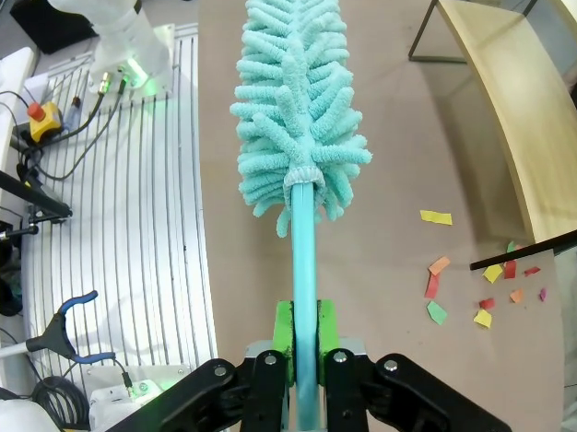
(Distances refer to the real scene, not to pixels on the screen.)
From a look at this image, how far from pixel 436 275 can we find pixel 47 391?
800 mm

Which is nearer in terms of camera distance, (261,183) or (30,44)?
(261,183)

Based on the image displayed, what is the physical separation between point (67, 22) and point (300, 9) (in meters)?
2.101

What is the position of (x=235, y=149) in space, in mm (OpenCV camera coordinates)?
(-83, -104, 509)

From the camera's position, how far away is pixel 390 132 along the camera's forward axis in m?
0.517

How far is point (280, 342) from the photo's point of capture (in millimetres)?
116

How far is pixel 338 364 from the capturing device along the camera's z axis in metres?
0.101

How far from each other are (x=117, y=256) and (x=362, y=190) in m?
0.484

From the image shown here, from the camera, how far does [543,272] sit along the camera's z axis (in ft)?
1.503

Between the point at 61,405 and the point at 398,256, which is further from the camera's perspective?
the point at 61,405

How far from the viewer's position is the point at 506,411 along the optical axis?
0.399 m

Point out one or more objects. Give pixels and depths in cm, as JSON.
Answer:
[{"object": "scraps", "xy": [492, 273], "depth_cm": 45.7}, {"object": "teal handle", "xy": [305, 270], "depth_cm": 13.0}, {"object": "shelf", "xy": [510, 112], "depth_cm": 35.3}]

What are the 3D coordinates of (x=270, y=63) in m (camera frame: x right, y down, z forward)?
(-0.008, -0.073, 0.147)

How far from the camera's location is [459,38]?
0.387 metres

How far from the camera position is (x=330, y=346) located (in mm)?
113

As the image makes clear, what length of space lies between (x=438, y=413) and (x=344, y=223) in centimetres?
40.7

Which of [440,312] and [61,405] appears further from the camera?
[61,405]

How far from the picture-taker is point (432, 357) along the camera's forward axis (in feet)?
1.405
